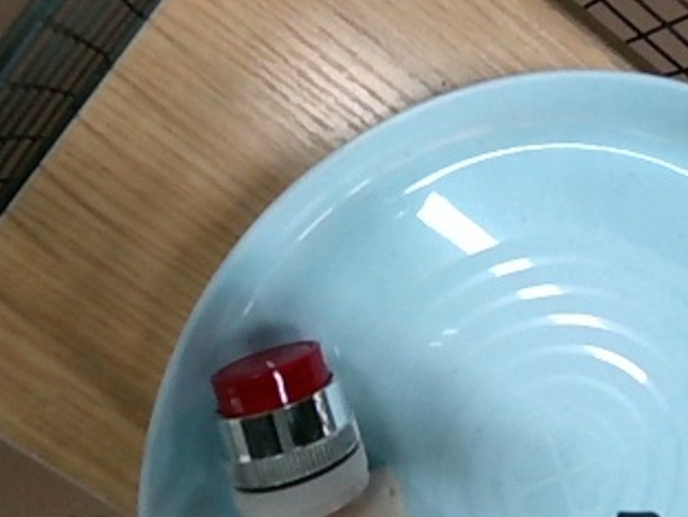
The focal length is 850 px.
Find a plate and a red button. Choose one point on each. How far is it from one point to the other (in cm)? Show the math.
Plate: at (594, 295), depth ≈ 20.0 cm
Red button: at (275, 377), depth ≈ 16.3 cm
Offset across the image ≈ 6.9 cm
Depth offset = 20.0 − 16.3 = 3.7 cm
Straight-line distance = √(offset across the image² + depth offset²) = √(6.9² + 3.7²) = 7.8 cm
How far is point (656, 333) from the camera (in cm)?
20.4
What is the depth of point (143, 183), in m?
0.19
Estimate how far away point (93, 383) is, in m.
0.19
